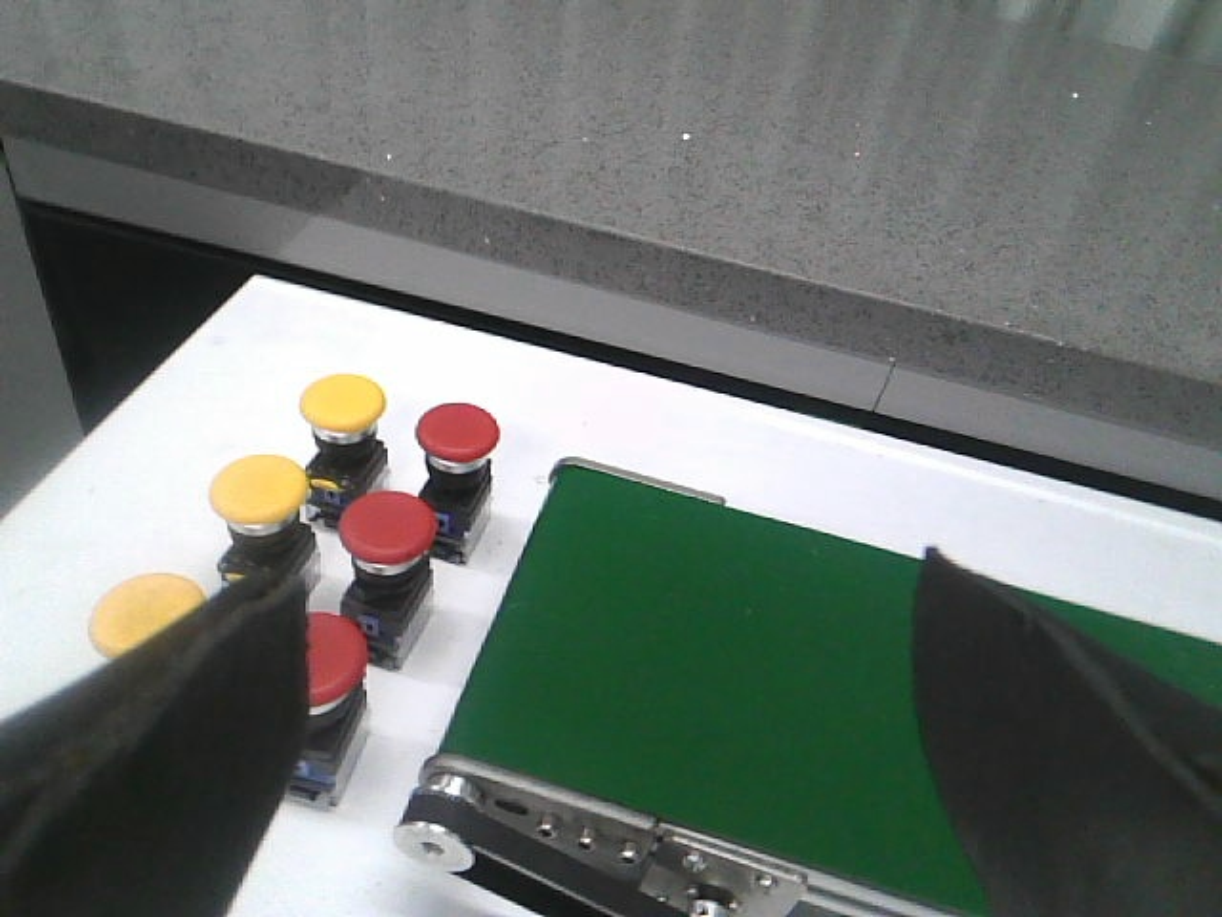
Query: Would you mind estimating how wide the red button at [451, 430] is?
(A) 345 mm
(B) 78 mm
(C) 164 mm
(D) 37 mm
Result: D
